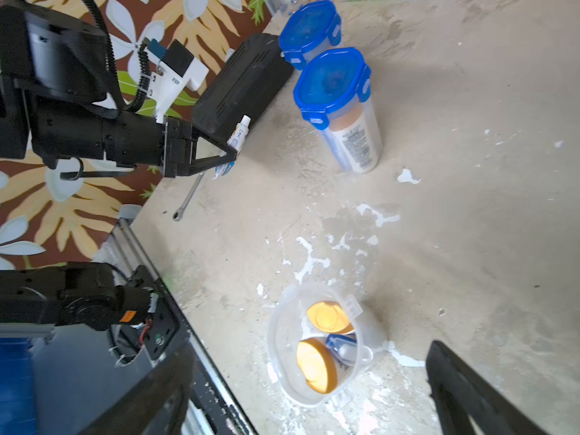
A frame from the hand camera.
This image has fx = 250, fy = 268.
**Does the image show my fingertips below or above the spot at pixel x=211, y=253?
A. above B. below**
B

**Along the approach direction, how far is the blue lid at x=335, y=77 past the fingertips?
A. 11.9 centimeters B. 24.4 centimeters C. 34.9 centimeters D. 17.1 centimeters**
B

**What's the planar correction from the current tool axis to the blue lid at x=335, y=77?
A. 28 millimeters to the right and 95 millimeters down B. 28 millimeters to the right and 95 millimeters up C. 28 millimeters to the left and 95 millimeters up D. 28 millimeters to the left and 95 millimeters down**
B

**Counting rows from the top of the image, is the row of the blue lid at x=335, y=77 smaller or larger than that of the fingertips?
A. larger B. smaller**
B

